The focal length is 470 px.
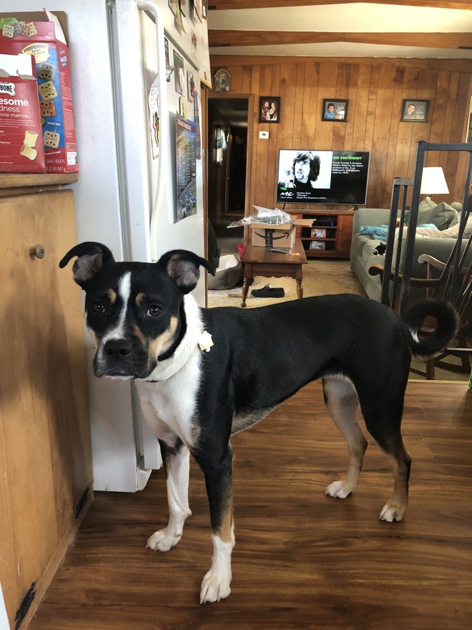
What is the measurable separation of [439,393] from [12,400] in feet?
7.04

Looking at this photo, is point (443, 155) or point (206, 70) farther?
point (443, 155)

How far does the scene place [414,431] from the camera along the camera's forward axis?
2148 mm

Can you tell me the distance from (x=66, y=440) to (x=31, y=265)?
1.87 ft

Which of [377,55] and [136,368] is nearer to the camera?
[136,368]

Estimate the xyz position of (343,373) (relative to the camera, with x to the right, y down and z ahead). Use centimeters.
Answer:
(34, 19, 150)

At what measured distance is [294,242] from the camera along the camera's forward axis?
4.91 metres

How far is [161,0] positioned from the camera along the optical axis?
1.53 meters

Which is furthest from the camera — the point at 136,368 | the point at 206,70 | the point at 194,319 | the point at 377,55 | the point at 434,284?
the point at 377,55

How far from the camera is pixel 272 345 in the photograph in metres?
1.40

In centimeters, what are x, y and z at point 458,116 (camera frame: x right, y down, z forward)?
(361, -322, 765)

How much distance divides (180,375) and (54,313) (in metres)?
0.42

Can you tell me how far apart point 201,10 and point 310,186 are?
19.3 ft

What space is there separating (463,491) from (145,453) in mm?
1199

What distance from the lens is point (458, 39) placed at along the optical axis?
20.4ft

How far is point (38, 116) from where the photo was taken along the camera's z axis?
1203mm

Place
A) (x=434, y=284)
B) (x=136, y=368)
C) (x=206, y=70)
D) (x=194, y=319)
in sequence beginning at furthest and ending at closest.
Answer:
(x=434, y=284) > (x=206, y=70) > (x=194, y=319) > (x=136, y=368)

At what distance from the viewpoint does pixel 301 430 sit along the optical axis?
215 cm

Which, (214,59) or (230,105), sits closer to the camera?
(214,59)

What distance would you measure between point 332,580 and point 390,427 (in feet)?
1.58

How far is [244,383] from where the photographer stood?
1367 millimetres

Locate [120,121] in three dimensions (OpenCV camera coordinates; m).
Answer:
(-0.34, -0.57, 1.40)

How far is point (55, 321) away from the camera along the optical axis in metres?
1.36
